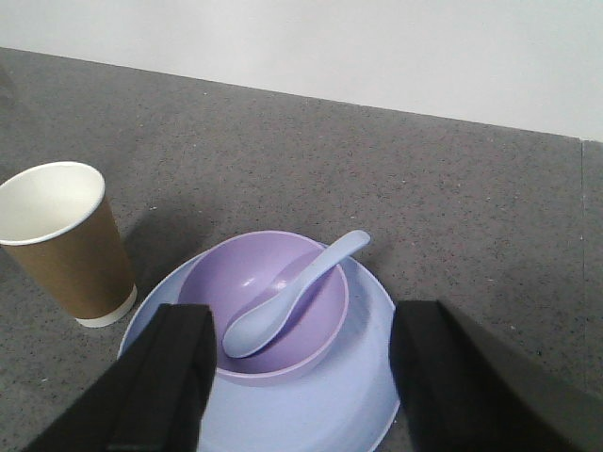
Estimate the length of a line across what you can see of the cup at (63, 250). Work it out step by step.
True size ≈ 14.5 cm
Opposite edges: (37, 166), (87, 326)
Apparent size = √((87 − 37)² + (326 − 166)²) = 168 px
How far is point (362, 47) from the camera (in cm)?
59.6
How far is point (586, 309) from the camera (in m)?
0.41
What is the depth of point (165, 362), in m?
0.09
